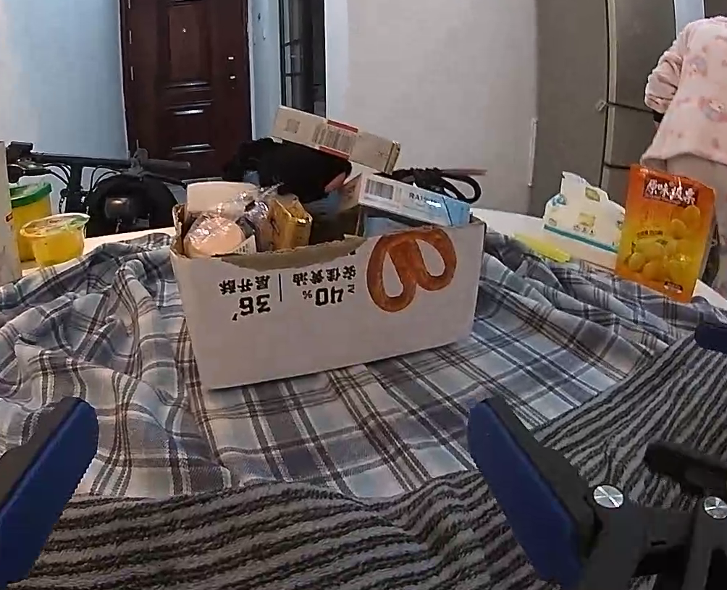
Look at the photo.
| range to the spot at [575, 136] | 66.3 in |
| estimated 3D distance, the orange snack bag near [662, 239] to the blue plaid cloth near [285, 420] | 17.7 in |
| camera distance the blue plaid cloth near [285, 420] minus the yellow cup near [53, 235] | -5.4 in |
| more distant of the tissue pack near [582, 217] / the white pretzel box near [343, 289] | The tissue pack |
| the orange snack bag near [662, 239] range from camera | 16.9 in |
